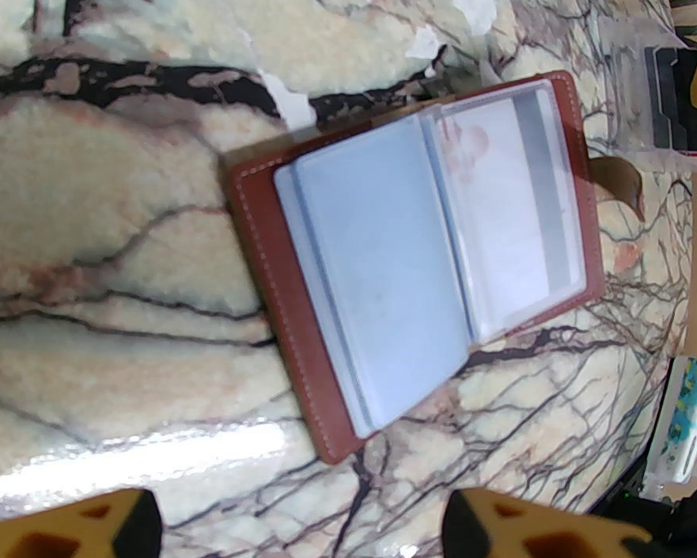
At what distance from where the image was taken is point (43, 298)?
112 millimetres

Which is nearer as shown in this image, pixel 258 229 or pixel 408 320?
pixel 258 229

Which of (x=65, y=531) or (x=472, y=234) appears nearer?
(x=65, y=531)

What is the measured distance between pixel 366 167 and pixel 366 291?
39mm

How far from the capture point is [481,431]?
24.2 centimetres

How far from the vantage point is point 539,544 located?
0.241 ft

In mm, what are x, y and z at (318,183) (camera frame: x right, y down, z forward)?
(-9, -28, 151)

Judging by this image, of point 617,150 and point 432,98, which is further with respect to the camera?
point 617,150

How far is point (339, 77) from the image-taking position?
16.7 centimetres

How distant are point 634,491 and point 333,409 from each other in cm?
46.9

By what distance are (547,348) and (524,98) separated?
0.148m

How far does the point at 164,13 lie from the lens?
0.409ft

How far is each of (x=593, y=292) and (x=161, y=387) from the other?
6.71 inches

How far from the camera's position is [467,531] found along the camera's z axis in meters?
0.081

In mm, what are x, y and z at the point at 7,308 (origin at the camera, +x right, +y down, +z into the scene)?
(-80, 8, 106)

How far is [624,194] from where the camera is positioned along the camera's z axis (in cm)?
18.7

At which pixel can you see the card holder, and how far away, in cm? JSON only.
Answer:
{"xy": [411, 252], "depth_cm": 17.9}

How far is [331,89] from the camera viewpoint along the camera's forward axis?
0.165 m
